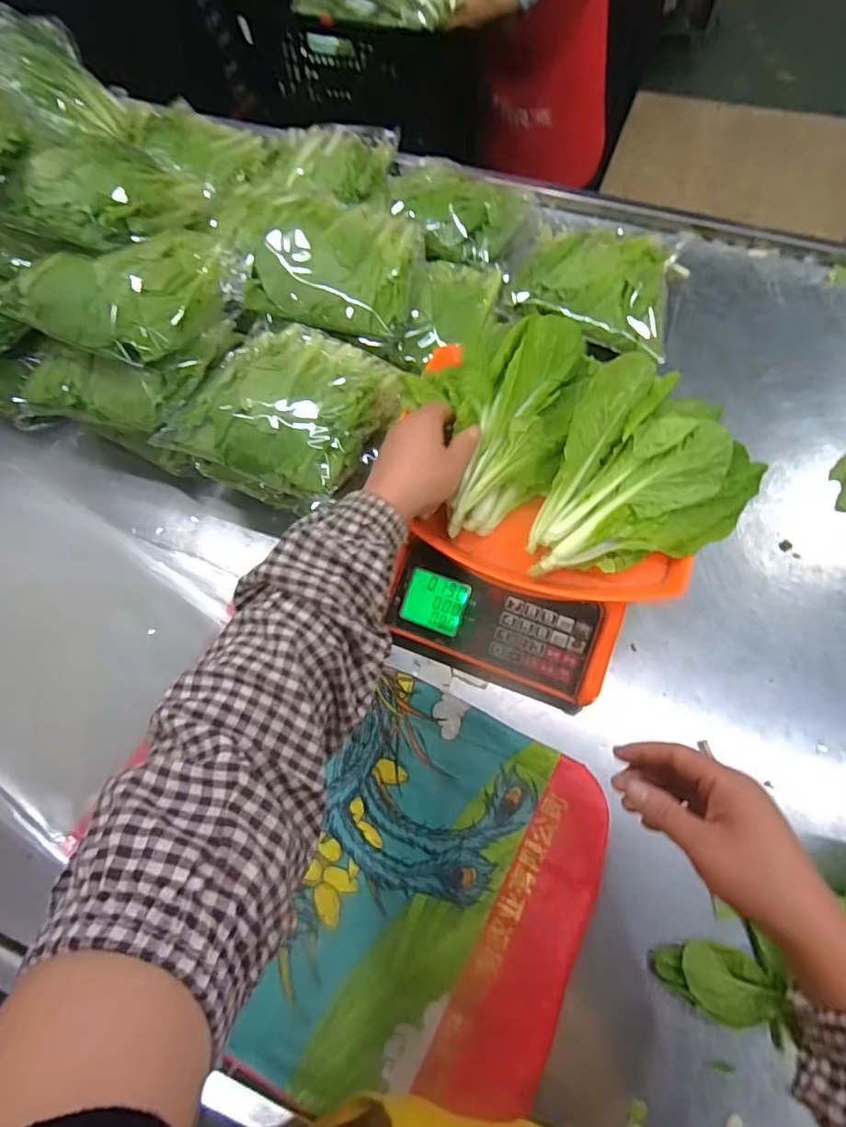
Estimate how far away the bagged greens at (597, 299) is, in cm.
73.2
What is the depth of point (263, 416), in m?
0.549
